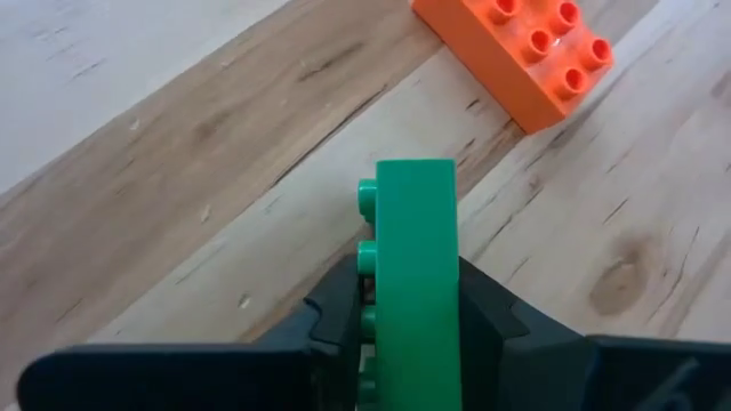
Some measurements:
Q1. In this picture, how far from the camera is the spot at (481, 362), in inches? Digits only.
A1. 2.7

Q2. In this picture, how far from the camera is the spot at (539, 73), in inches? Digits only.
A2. 4.6

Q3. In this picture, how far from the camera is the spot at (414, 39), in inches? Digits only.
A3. 5.1

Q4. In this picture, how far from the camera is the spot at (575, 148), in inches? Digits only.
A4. 5.5

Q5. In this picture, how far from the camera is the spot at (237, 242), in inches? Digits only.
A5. 4.3

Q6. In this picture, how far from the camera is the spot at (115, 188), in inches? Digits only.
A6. 4.0

